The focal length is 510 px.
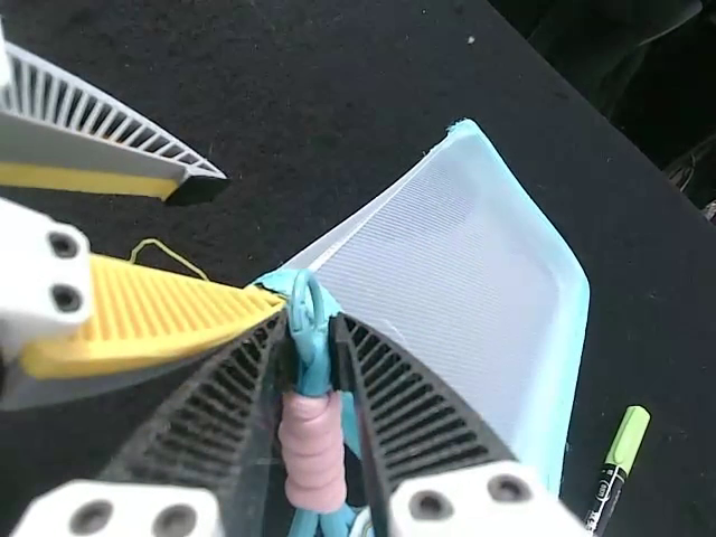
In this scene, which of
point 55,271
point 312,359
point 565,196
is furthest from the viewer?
point 565,196

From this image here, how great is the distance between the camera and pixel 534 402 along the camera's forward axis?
279mm

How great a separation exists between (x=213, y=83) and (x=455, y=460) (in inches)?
10.53

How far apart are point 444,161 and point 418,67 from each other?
81 millimetres

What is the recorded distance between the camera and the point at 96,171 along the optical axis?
148mm

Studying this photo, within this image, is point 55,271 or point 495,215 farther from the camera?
point 495,215

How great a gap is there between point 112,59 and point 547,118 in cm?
29.6

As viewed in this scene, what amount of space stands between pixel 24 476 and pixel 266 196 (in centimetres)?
16.2

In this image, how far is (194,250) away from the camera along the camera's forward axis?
0.811 feet

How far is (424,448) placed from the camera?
0.294 ft

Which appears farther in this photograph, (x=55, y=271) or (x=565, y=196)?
(x=565, y=196)

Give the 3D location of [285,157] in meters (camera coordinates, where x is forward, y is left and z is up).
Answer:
(0.288, 0.037, 0.059)

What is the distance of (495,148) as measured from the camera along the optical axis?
0.350 meters

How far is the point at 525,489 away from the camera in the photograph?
77 millimetres

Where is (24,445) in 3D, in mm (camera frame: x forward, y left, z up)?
(198, 128, -72)

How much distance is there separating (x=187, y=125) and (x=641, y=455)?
30.6cm

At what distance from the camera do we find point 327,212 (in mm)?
281

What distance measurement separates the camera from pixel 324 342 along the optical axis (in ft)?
0.423

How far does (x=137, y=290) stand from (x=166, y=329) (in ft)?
0.035

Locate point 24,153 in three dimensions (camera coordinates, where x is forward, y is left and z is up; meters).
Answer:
(0.129, 0.083, 0.027)

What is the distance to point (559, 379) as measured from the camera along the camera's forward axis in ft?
0.943

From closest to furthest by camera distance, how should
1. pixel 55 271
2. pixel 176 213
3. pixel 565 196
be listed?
pixel 55 271, pixel 176 213, pixel 565 196

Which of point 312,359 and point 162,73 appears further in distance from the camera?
point 162,73
